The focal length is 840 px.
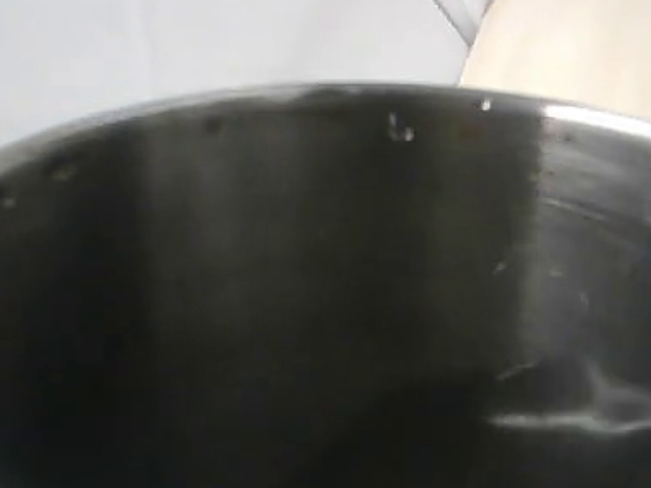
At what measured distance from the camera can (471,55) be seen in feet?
2.303

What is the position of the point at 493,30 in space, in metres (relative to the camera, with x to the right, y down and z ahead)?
(0.140, -0.177, 0.701)

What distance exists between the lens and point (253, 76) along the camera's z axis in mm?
541

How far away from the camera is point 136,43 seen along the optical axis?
0.484 metres

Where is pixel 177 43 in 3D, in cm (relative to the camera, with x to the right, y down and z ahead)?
(-8.6, -11.7, 50.5)

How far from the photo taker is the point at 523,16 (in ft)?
2.227

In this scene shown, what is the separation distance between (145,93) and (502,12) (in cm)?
35.6

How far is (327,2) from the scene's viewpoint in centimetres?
61.3

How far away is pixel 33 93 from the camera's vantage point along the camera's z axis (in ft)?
1.419

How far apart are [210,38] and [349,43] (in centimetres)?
12.8

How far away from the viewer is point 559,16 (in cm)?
63.7

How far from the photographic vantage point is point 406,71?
65.2 cm

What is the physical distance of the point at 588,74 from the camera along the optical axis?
0.556m

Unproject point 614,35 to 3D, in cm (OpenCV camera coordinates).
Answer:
(19.4, -14.0, 56.4)
